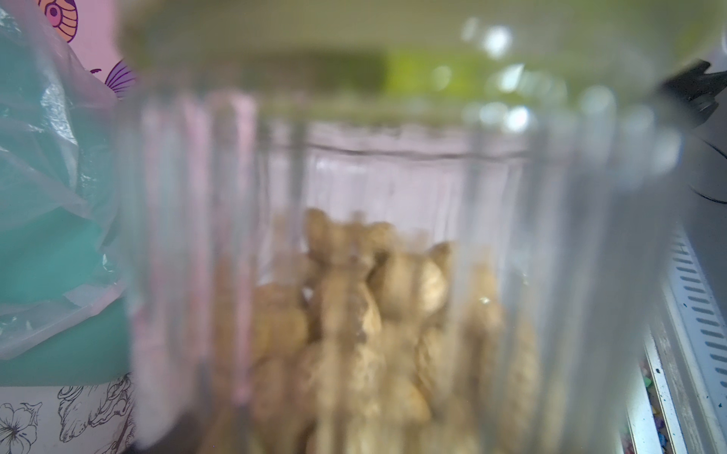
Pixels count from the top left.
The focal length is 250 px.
Give me the range from the camera to point (x=80, y=151). Give it in metres. No need to be exact. It's roughly 0.15 m from the lens.
Give me the range from the camera to point (x=87, y=433). Give it in metres. No need to be exact. It's roughly 0.24 m from the lens.
Give me the range from the camera to point (x=634, y=378). Give it in metres. No need to be exact. It's roughly 0.24 m from the lens.
Give me the range from the camera to point (x=106, y=429). Give it in metres. No need to be exact. It's roughly 0.24 m from the lens.
Give me the range from the camera to point (x=118, y=279). Give it in metres. No need to be exact. It's roughly 0.19 m from the lens.
Give me the range from the camera to point (x=67, y=375). Give it in metres. No need to be exact. It's roughly 0.21 m from the lens.
